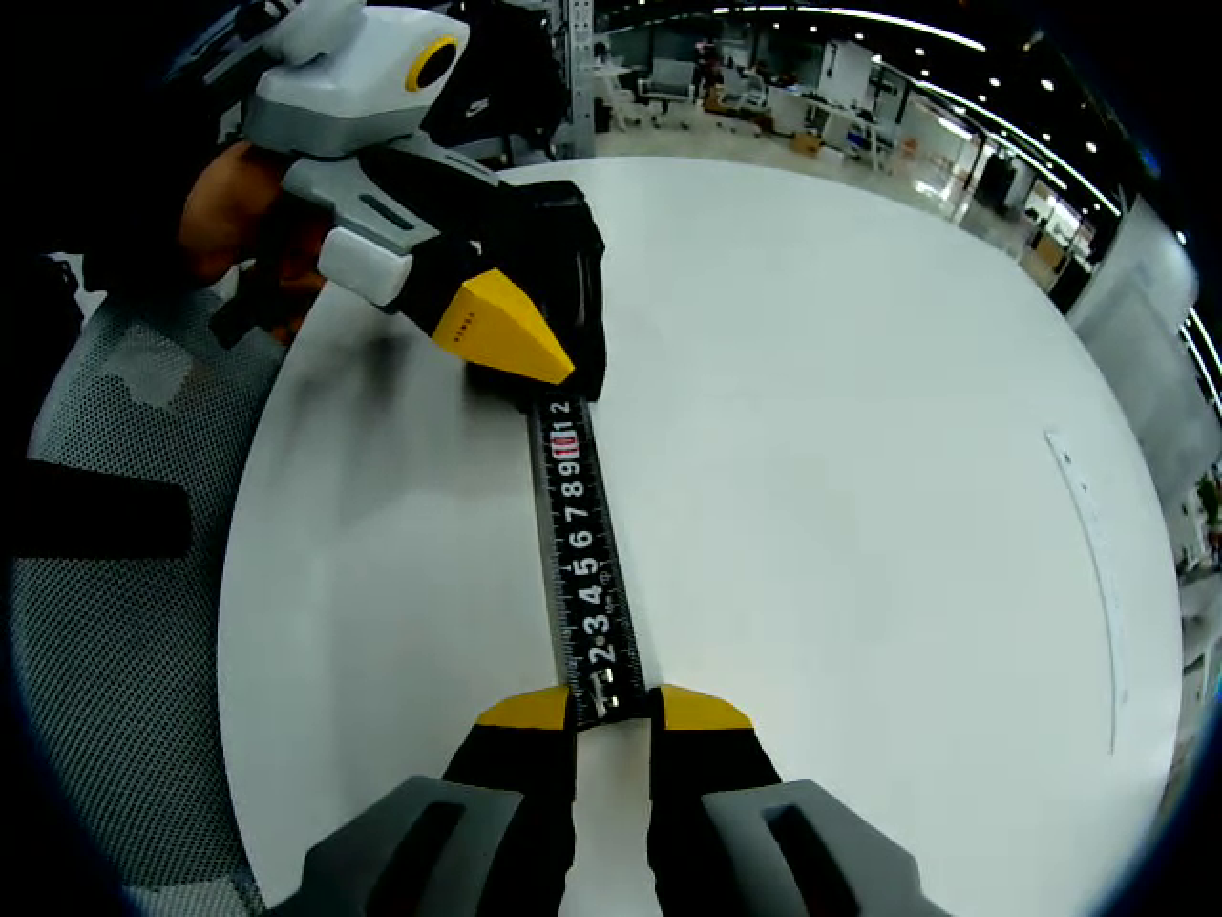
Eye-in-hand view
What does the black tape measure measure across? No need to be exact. Probably around 2 centimetres.
